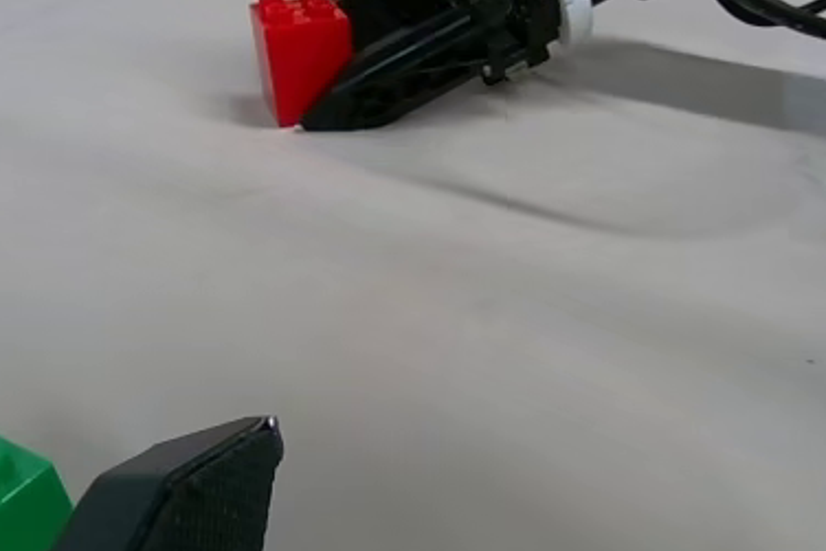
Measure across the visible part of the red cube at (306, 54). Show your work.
Physical size ≈ 3.2 cm
Edges: (260, 62), (351, 47)
Size in pixels = √((351 − 260)² + (62 − 47)²) = 92 px
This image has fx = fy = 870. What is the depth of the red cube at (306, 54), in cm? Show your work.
Depth = focal length × physical size ÷ size in pixels = 870 × 3.2 ÷ 92 = 30.3 cm
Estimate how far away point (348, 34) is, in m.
0.301
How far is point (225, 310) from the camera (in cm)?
24.3
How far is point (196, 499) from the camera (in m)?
0.078
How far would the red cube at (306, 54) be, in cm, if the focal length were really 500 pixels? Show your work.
Depth = focal length × physical size ÷ size in pixels = 500 × 3.2 ÷ 92 = 17.4 cm
